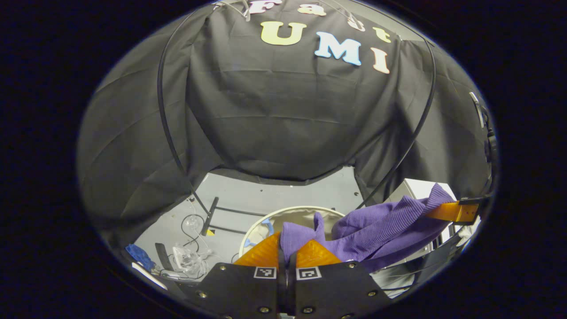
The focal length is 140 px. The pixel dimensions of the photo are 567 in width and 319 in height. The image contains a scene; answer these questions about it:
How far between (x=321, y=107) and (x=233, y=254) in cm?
109.3

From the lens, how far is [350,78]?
73.0 cm

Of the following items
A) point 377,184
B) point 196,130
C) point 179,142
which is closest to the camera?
point 179,142

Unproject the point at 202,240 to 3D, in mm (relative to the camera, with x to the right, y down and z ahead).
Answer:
(-444, 485, 552)

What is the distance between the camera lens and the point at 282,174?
3.433ft

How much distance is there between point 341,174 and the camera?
1210mm

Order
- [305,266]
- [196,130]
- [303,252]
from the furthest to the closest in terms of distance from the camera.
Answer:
1. [196,130]
2. [303,252]
3. [305,266]

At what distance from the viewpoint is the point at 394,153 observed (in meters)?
0.911

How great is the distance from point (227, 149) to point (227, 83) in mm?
514

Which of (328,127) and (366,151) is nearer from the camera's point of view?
(328,127)

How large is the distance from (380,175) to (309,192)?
660mm

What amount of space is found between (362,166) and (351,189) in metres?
0.298

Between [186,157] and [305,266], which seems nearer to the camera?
[305,266]

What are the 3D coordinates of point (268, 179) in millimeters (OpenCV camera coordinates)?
(-119, 152, 1037)

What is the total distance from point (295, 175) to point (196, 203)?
744mm

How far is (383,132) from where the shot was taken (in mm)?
987

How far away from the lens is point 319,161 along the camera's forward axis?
1058mm

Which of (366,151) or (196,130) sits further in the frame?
(366,151)

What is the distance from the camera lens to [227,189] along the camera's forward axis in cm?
89.9

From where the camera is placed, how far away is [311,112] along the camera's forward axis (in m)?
0.844

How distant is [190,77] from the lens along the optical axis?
1.942 ft

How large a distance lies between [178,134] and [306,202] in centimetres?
96.9

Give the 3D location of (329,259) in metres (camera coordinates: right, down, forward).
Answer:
(0.034, 0.083, 0.077)
